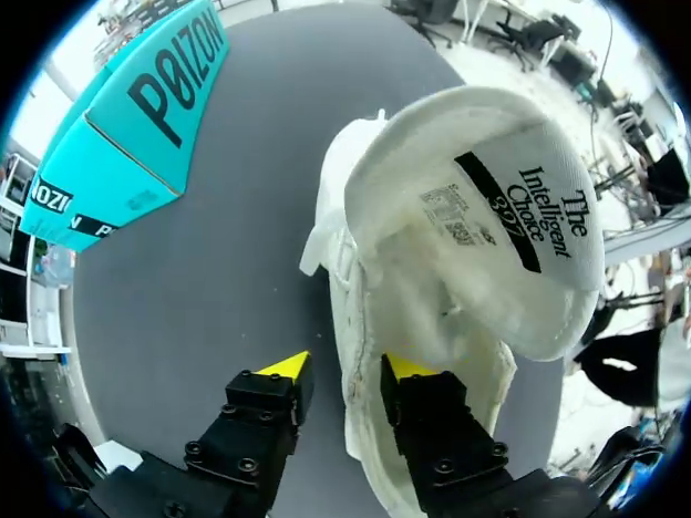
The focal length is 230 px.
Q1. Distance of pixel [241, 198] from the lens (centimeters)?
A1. 20.1 centimeters

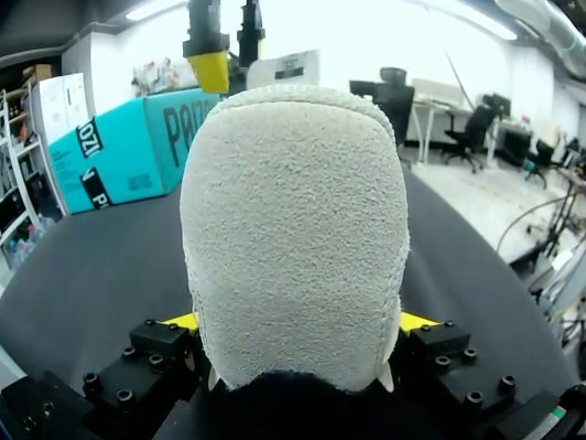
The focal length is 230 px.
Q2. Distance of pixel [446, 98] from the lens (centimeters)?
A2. 267.3 centimeters

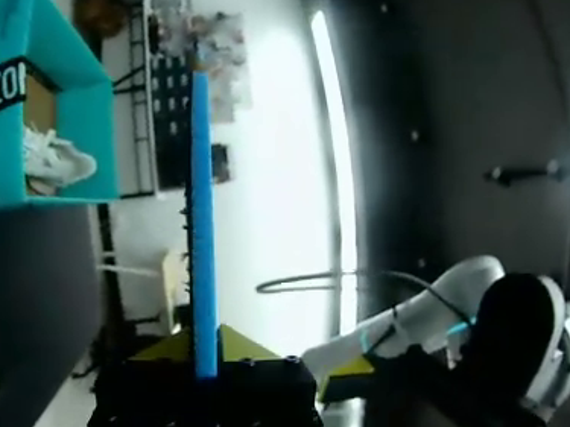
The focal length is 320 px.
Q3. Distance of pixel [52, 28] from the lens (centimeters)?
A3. 32.9 centimeters

